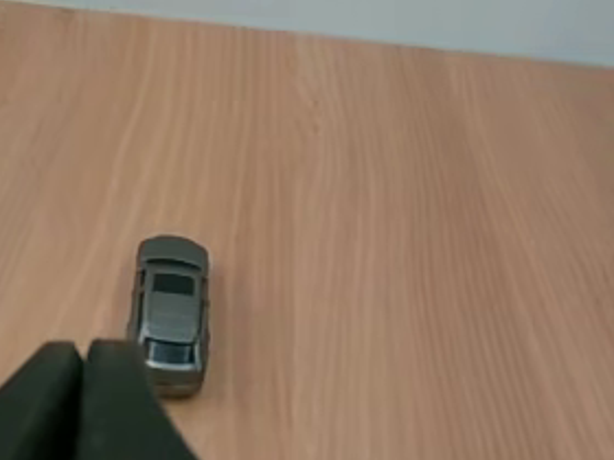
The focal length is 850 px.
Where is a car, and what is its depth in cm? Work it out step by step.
Position in the image: (167, 327)
Opposite edges: (130, 315), (207, 315)
Apparent span = 207 − 130 = 77 px
True span ≈ 2.5 cm
Depth = focal length × true span / apparent span = 850 × 2.5 / 77 = 27.6 cm
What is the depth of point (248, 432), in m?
0.261
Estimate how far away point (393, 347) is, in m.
0.294
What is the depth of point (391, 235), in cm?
34.3
